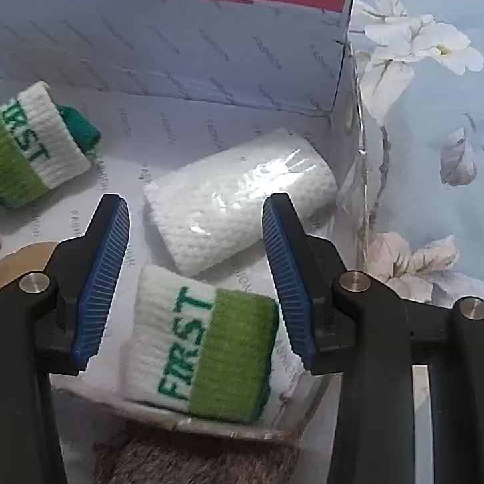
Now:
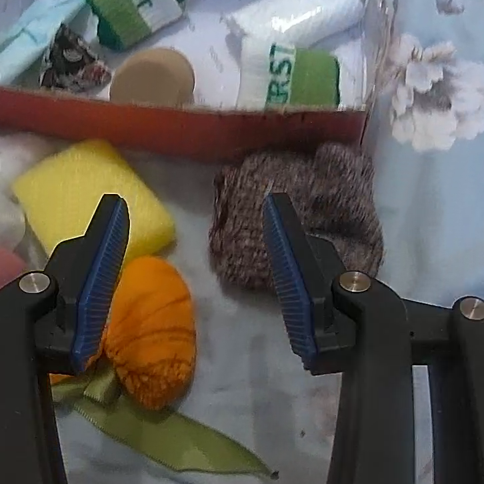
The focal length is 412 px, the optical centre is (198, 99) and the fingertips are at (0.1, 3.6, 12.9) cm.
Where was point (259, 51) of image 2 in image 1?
[164, 288]
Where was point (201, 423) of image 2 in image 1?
out of view
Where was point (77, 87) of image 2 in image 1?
out of view
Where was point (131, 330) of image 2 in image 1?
out of view
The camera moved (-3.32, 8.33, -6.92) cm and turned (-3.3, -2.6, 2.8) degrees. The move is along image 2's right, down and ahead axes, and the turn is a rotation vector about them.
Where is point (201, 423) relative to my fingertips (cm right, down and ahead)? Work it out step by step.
Same point in image 1: out of view, so can't triangulate
Depth by eye: about 12.6 cm
Right of the camera: about 0.1 cm
Down from the camera: about 12.8 cm
Offset = (right, down, depth) - fingertips = (0.1, 12.8, 12.6) - (0.1, 3.6, 12.9) = (0.0, 9.2, -0.3) cm
Would closing now pinch that exact spot? no
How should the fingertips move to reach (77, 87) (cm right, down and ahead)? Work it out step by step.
Same point in image 1: out of view, so can't triangulate
Depth by eye: about 25.1 cm
Right of the camera: about -7.6 cm
Down from the camera: about -0.8 cm
Offset = (right, down, depth) - fingertips = (-7.6, -0.8, 25.1) - (0.1, 3.6, 12.9) = (-7.7, -4.4, 12.2) cm
Would closing now pinch that exact spot? no
